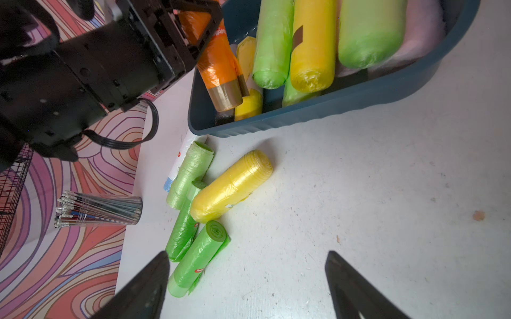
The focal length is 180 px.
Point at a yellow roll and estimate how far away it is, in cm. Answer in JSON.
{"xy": [251, 171], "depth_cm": 25.9}
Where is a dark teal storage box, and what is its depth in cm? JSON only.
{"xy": [354, 93], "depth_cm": 15.8}
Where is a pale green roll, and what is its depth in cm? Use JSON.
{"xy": [373, 20], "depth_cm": 14.7}
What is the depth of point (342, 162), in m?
0.219
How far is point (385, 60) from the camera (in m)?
0.164
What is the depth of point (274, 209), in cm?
26.6
